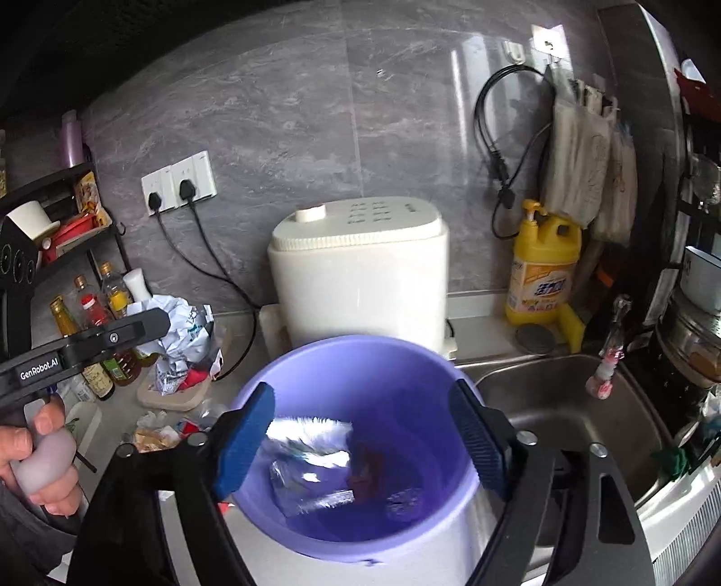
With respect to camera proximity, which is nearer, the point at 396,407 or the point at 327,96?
the point at 396,407

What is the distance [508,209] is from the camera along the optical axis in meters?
0.395

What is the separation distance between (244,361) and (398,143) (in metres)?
0.470

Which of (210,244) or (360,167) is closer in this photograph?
(360,167)

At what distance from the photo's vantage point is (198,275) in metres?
0.505

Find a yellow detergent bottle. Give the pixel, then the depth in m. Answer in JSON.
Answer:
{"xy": [541, 265], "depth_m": 0.403}

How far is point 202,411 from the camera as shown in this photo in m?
0.386

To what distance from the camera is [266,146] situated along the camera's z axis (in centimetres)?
38.2

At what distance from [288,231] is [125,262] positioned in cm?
49.7

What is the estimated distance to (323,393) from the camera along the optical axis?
272 millimetres

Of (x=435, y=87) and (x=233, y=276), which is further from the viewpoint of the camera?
(x=233, y=276)

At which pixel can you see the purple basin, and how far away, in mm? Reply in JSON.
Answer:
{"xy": [316, 361], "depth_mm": 256}

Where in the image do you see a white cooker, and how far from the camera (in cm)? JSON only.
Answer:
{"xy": [361, 269], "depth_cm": 25.1}

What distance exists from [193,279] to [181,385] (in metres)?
0.449

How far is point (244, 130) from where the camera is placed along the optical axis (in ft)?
1.188

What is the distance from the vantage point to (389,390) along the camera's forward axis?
270mm

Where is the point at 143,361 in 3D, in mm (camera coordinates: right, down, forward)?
(-495, 121, 484)

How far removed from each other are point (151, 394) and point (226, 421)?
465 mm

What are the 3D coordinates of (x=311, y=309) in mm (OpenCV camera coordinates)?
(-50, 1, 279)

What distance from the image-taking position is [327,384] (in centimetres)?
26.9

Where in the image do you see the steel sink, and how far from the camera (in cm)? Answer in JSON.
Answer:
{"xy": [563, 406], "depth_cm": 44.3}
